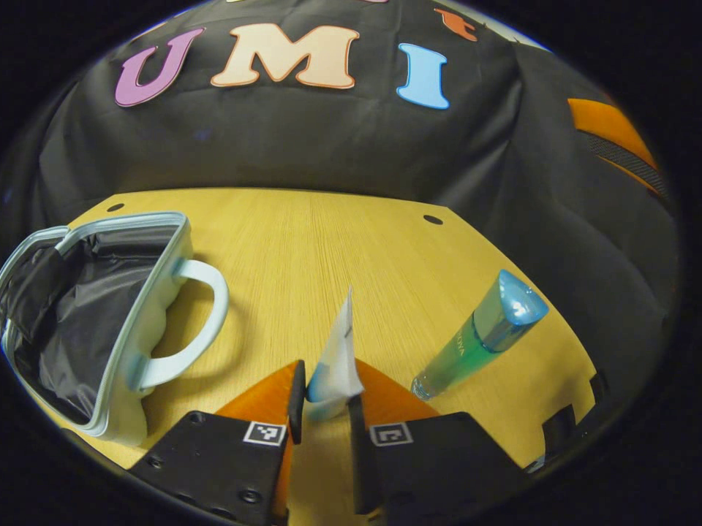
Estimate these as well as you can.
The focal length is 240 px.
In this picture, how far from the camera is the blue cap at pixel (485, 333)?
112 mm

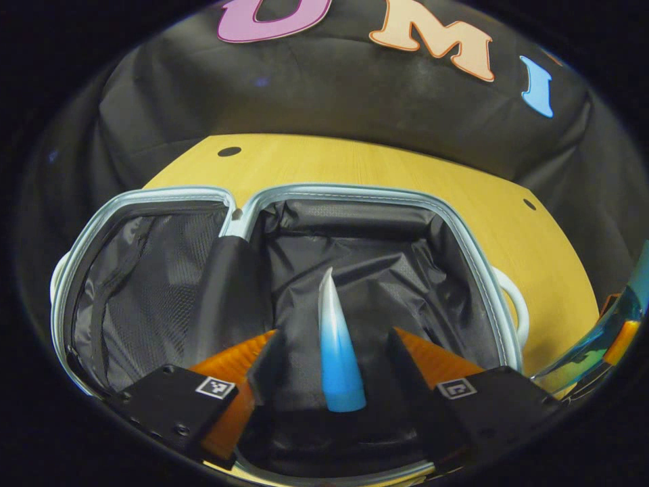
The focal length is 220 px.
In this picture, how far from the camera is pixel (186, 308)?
156 mm

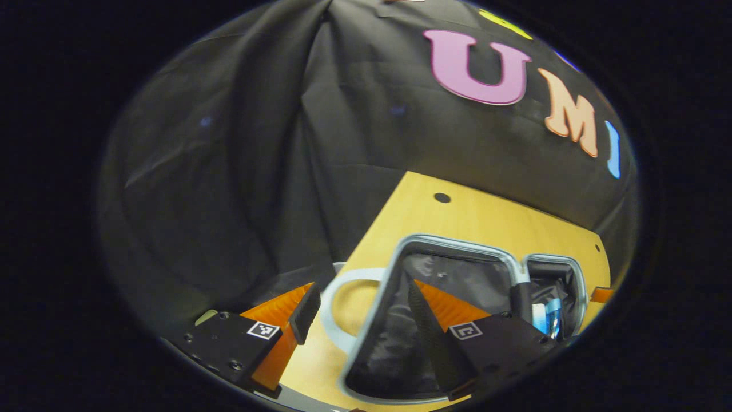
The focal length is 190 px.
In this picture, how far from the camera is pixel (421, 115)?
476 mm

